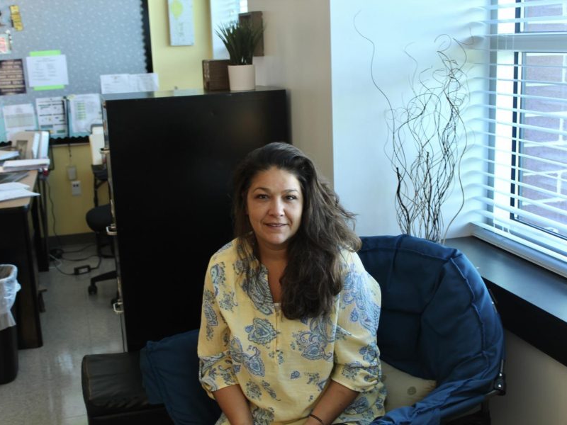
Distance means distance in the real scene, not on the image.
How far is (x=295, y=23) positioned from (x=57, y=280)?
10.7 feet

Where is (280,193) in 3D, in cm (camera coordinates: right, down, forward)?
(-1, -5, 196)

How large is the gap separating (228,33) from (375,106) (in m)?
0.93

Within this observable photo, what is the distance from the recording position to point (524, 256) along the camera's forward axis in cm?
236

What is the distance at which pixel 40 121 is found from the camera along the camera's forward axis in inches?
220

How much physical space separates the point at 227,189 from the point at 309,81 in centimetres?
53

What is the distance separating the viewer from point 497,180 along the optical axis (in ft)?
8.42

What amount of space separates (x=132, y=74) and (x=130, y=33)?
325 mm

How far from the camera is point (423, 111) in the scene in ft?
8.08

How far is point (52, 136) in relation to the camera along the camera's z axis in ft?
18.5

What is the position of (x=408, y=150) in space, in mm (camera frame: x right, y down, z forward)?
(445, -221, 2510)

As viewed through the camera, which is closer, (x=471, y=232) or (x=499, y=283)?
(x=499, y=283)

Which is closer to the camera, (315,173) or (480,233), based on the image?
(315,173)

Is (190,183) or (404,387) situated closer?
(404,387)

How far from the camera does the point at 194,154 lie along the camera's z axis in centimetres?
270

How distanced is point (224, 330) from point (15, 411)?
1793 mm

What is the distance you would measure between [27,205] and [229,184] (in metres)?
1.70

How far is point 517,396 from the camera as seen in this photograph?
7.07ft

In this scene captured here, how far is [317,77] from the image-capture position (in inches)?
99.3

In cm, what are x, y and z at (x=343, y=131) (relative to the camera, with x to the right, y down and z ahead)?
(21, -28, 245)

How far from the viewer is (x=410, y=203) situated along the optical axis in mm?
2553
